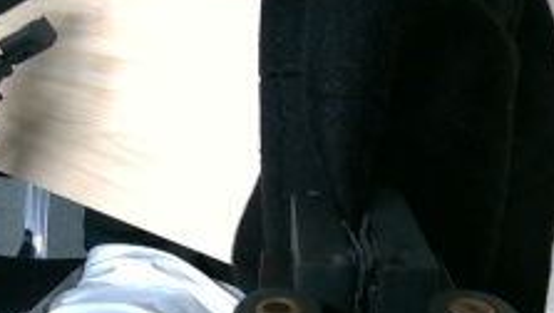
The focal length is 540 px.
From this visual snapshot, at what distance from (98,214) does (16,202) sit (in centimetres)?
123.2

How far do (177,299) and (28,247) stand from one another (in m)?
1.325

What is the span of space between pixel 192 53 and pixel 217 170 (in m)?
0.089

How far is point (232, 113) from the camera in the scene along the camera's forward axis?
15.51 inches

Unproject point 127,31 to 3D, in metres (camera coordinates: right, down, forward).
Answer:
(-0.119, -0.100, 0.441)

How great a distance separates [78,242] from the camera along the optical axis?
58.86 inches

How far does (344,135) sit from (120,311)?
1.514ft

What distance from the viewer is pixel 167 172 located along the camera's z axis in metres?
0.436

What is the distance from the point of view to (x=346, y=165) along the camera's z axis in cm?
9.5

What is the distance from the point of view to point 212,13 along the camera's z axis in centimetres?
39.3

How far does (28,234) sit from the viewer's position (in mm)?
1635

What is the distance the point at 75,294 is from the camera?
1.820 feet

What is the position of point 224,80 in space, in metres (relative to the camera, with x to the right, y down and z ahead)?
(-0.037, -0.054, 0.395)

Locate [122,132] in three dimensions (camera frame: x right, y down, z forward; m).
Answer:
(-0.129, -0.019, 0.458)

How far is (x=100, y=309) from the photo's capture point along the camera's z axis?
1.675 feet

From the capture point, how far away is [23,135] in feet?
1.748

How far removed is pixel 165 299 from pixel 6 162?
0.714 feet
